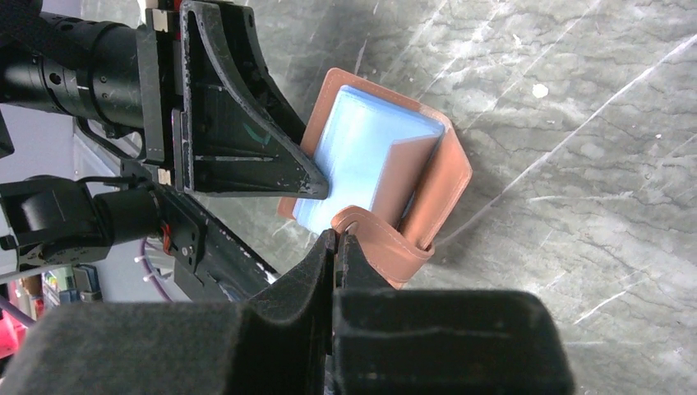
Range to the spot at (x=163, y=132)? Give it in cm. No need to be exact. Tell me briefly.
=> 19 cm.
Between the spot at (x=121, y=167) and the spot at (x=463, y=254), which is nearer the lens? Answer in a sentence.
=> The spot at (x=463, y=254) is in front.
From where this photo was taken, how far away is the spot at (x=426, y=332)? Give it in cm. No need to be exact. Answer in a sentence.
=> Its depth is about 3 cm.
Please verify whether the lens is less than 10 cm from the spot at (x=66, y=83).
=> no
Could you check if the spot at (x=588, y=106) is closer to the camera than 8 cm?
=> no
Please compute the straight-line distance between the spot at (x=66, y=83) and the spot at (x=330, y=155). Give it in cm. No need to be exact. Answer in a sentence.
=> My estimate is 15 cm.
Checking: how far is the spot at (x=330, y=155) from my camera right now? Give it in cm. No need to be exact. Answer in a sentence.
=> I'd estimate 21 cm.
